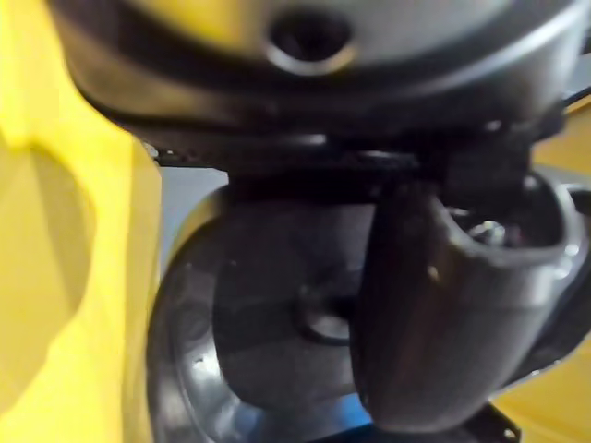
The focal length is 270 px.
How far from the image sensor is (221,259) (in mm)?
76

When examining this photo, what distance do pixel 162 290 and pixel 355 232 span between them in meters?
0.06

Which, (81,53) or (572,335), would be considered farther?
(572,335)

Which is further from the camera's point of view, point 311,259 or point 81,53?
point 311,259

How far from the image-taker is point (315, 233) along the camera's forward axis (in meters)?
0.07

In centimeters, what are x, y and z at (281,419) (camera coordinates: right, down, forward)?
(-1.0, 7.0, 10.6)

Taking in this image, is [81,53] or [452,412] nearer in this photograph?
[81,53]

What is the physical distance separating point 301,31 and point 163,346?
83 millimetres

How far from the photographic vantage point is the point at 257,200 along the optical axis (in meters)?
0.07

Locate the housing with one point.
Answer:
[269,323]

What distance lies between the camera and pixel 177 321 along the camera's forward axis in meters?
0.08

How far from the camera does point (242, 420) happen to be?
4.03 inches

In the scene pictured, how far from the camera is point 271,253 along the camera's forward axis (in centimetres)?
7.8

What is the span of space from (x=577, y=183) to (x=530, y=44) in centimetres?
5.6

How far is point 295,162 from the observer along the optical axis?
0.06 metres

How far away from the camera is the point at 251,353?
0.305ft

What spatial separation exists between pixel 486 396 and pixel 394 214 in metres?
0.05

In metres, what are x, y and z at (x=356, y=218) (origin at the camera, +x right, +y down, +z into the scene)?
(0.013, -0.005, 0.072)
